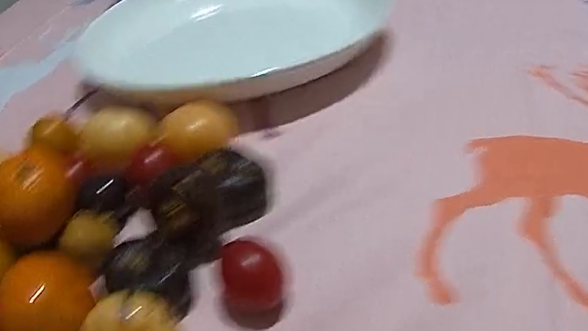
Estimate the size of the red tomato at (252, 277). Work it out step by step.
Physical size ≈ 2.9 cm
Endpoints: (250, 239), (254, 311)
Size in the image = sqrt((254 - 250)^2 + (311 - 239)^2) = 72 px
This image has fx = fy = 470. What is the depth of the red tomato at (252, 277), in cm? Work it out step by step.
Depth = focal length * physical size / size in the image = 470 * 2.9 / 72 = 18.9 cm
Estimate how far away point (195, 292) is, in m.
0.20
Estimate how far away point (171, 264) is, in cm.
18.9
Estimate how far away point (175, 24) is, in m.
0.41
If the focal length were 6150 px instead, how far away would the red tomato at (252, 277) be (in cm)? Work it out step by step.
Depth = focal length * physical size / size in the image = 6150 * 2.9 / 72 = 247.7 cm
